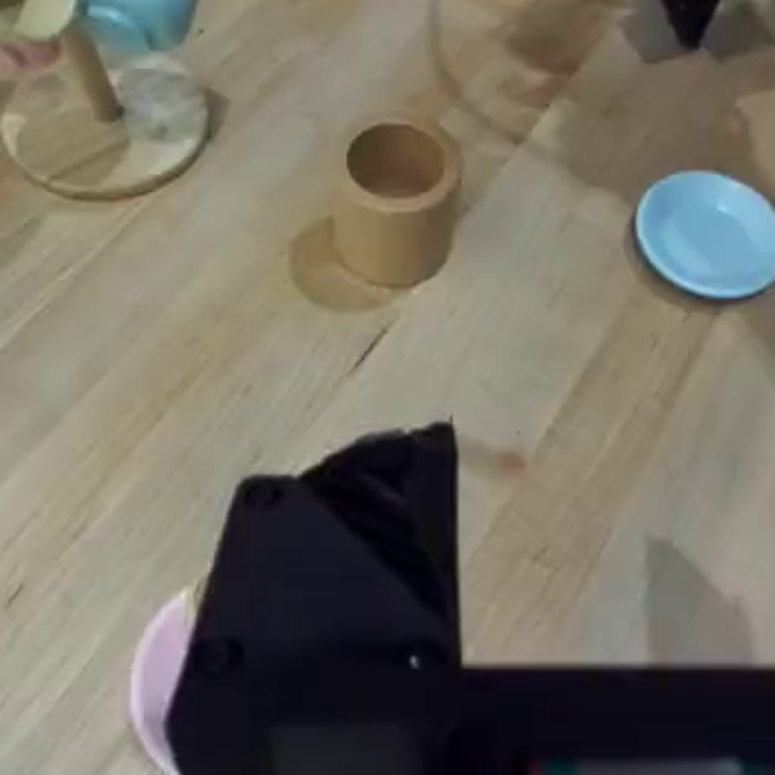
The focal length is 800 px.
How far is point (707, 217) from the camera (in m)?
0.42
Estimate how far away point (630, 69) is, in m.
0.48
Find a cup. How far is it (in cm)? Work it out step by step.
Position in the image: (140, 12)
Endpoints: (85, 16), (193, 16)
Span in pixels = 193 - 85 = 108 px
Physical span ≈ 4.2 cm
Distance from the camera = focal length · physical span / span in pixels = 800 · 4.2 / 108 = 31.1 cm
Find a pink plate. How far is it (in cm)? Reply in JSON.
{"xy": [160, 656], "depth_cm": 29.9}
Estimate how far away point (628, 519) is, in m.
0.35
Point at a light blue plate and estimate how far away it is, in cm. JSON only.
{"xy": [714, 243], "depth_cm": 41.7}
